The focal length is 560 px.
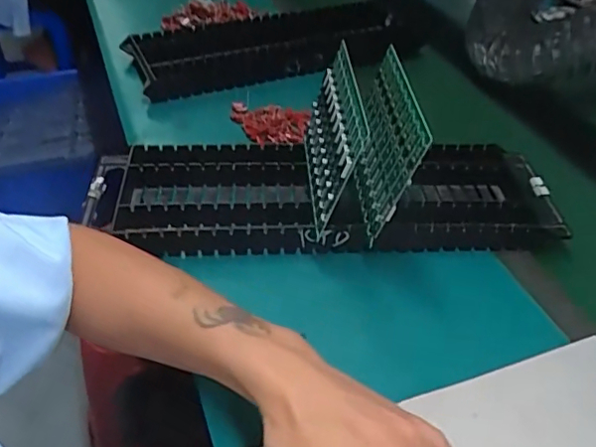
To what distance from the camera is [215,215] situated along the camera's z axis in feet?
1.725

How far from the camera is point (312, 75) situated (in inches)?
28.51

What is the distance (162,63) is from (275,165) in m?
0.270

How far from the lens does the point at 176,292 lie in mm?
392

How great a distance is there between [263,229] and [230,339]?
0.165 m

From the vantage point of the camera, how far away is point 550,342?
459 mm

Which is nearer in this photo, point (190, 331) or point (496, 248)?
point (190, 331)

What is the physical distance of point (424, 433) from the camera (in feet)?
1.172

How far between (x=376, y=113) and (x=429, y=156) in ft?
0.280

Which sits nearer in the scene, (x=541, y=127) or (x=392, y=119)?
(x=392, y=119)

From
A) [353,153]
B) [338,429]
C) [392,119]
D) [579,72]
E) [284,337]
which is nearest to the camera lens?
[338,429]

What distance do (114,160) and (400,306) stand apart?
0.323 meters

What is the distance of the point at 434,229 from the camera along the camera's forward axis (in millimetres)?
525

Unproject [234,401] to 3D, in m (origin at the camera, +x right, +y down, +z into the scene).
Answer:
(-0.045, 0.127, 0.401)

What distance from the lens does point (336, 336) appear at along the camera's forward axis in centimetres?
49.2

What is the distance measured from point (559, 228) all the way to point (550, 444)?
0.210 m

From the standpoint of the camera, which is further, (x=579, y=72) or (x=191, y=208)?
(x=579, y=72)

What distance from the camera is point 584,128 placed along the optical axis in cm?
74.8

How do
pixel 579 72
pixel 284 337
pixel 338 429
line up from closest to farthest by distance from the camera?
pixel 338 429 < pixel 284 337 < pixel 579 72

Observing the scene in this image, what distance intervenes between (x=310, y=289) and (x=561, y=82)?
1.555 feet

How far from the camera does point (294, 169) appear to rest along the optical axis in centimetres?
57.4

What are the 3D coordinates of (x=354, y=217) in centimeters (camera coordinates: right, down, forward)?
(5.2, -0.6, 52.5)

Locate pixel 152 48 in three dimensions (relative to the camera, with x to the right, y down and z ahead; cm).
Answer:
(-19.3, -23.2, 74.4)
